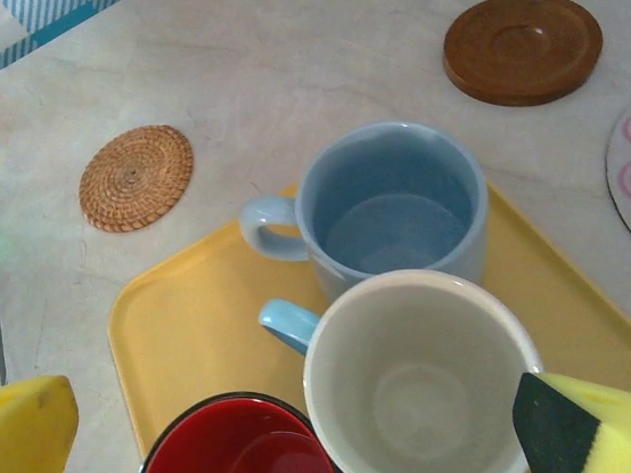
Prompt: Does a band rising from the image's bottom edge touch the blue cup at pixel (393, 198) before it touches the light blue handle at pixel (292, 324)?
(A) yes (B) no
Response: B

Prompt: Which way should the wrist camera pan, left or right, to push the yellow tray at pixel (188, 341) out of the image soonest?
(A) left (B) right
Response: B

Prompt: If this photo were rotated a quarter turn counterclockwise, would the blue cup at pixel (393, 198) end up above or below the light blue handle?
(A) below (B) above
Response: B

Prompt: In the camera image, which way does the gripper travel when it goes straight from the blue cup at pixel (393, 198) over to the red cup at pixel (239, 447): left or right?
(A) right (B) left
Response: B

